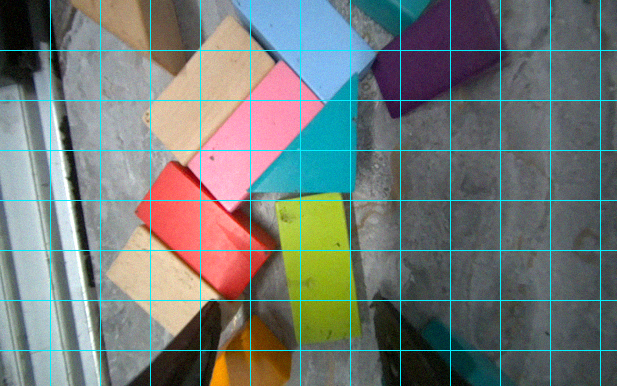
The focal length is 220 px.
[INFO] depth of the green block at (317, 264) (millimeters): 93
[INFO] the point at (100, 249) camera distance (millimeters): 114
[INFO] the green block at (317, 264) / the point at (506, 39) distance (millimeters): 129
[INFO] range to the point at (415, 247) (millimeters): 105
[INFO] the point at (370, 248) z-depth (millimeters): 106
